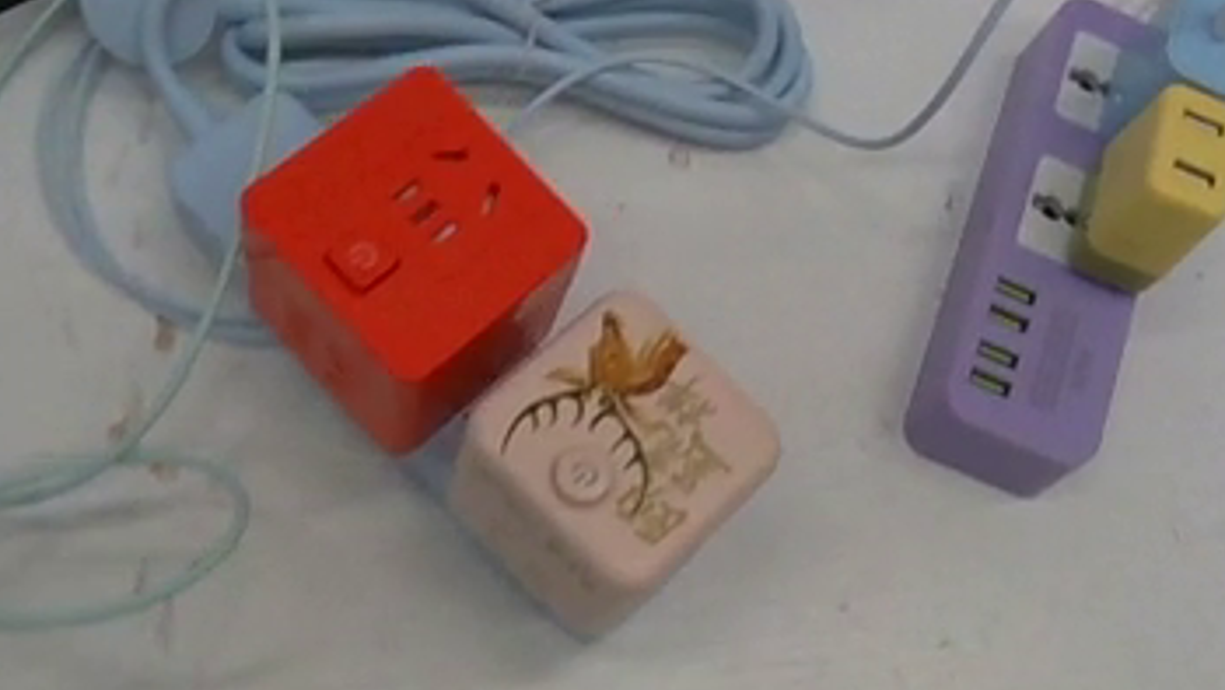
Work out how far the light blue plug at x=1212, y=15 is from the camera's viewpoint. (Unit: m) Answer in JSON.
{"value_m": 0.387}
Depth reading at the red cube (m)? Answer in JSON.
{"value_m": 0.305}
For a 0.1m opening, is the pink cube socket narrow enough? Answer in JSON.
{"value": true}
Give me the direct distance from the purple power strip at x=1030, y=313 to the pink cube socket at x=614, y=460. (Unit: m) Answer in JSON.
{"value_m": 0.160}
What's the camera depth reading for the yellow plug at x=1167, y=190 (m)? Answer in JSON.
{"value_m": 0.362}
